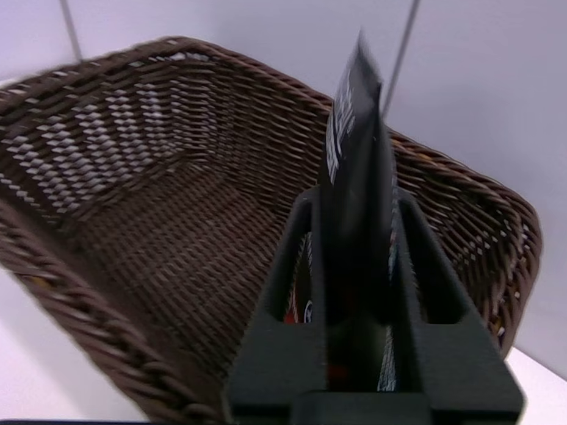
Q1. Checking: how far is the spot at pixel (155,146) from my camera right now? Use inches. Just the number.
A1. 13.6

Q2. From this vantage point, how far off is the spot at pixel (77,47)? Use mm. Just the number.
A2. 520

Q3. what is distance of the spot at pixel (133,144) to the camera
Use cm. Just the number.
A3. 33.0

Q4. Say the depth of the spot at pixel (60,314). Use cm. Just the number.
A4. 15.8

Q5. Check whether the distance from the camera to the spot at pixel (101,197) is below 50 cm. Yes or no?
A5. Yes.

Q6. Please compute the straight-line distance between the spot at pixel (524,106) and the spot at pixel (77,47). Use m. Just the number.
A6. 0.522

